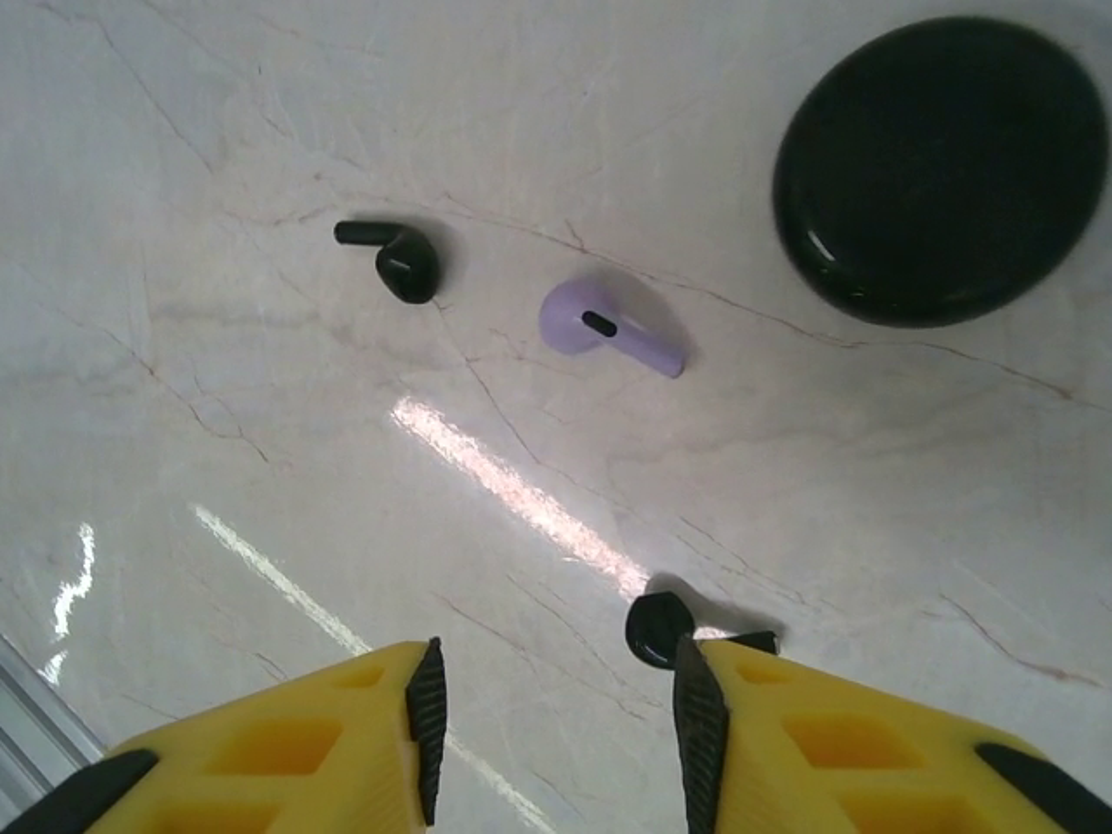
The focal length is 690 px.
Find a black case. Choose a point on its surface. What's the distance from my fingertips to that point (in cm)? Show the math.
Where the fingertips would meet: at (558, 676), depth ≈ 9.3 cm
Black case: at (939, 165), depth ≈ 10.8 cm
Ahead = object depth - fingertip depth = 10.8 - 9.3 = 1.5 cm
Right of the fingertips ≈ 6.1 cm
Down from the fingertips ≈ -7.5 cm
Straight-line distance = √(ahead² + right² + down²) = √(1.5² + 6.1² + (-7.5)²) = 9.8 cm
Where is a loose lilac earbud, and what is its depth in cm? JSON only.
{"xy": [612, 327], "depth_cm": 13.8}
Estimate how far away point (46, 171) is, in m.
0.22
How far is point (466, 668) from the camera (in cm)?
18.4
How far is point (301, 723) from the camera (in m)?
0.07
